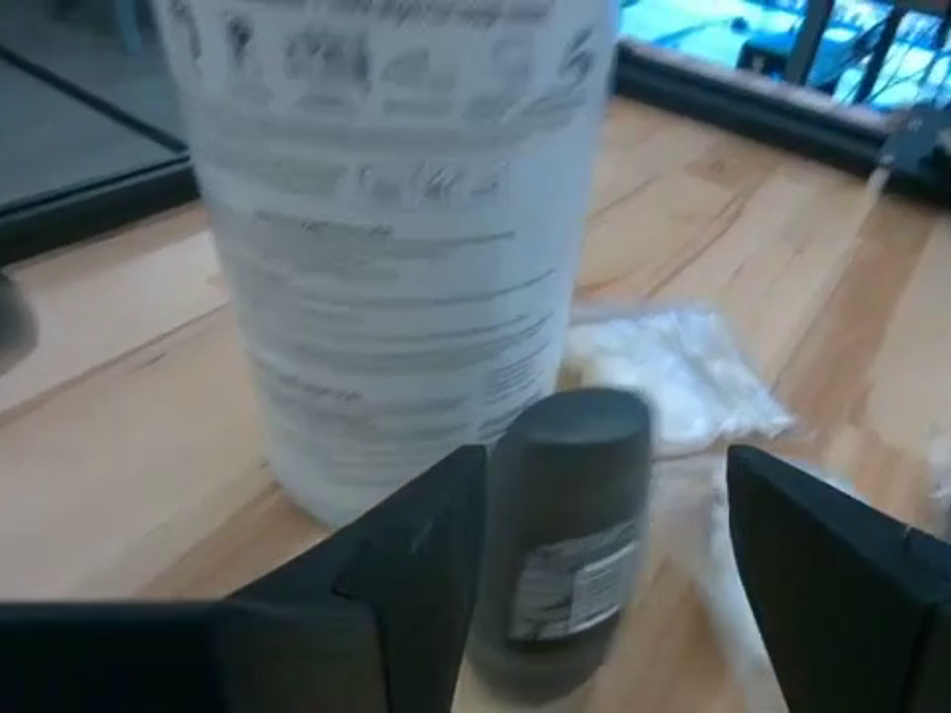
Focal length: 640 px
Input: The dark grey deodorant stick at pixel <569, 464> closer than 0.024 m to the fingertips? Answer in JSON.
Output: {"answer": true}
